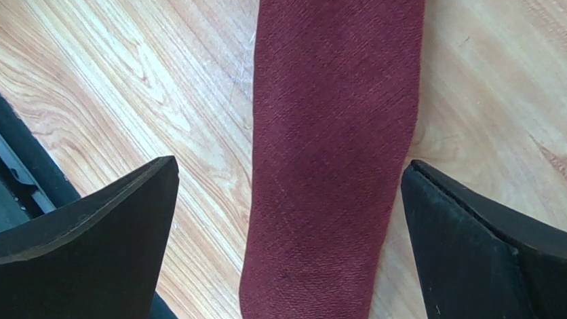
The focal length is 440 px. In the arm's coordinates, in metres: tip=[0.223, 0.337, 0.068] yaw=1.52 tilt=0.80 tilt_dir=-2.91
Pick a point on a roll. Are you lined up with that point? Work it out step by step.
Roll: at (339, 100)
Where the gripper would land, going straight down: (304, 155)
Offset right in the picture ≈ 0.013 m
Offset up in the picture ≈ 0.022 m
Picture right, in the arm's axes = (cos(yaw), sin(yaw)) = (cos(1.52), sin(1.52)) = (0.051, 0.999)
Picture up, in the arm's axes = (-sin(yaw), cos(yaw)) = (-0.999, 0.051)
Move = offset right * picture right + offset up * picture up = 0.013 * (0.051, 0.999) + 0.022 * (-0.999, 0.051) = (-0.021, 0.014) m
New position = tip + move = (0.223, 0.337) + (-0.021, 0.014) = (0.202, 0.351) m
Length of the move = sqrt((-0.021)^2 + 0.014^2) = 0.025 m
Lined up (within 0.02 m)? 0.025 >= 0.02, so no
